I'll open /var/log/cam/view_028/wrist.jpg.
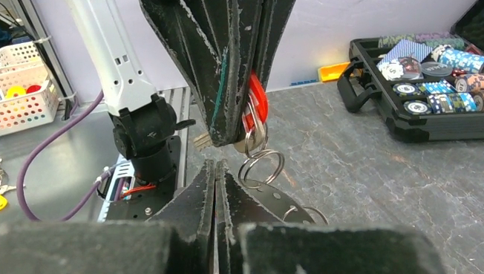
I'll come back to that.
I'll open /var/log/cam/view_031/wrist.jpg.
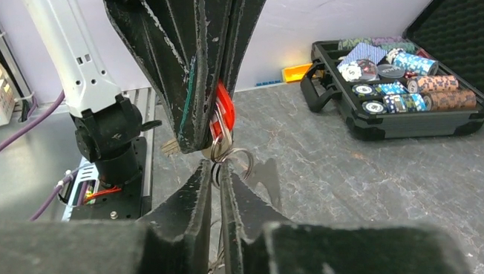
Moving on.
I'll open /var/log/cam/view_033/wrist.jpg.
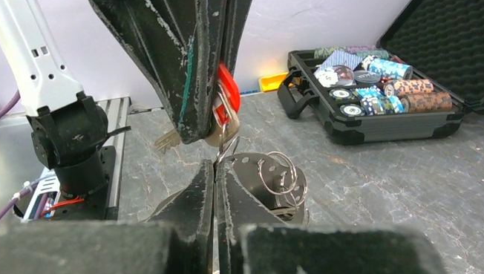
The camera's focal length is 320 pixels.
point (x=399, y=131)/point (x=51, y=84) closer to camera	point (x=51, y=84)
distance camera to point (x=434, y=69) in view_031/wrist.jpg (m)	0.61
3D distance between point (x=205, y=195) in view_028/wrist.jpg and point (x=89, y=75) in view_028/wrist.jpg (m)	0.74
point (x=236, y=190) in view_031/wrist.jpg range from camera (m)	0.10
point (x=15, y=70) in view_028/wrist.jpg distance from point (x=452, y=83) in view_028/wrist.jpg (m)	0.96
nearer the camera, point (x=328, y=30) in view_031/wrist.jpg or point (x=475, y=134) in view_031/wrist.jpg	point (x=475, y=134) in view_031/wrist.jpg
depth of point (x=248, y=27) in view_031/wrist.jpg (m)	0.13
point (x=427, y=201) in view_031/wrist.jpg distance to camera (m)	0.45
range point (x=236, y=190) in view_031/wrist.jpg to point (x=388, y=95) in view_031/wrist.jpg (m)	0.53
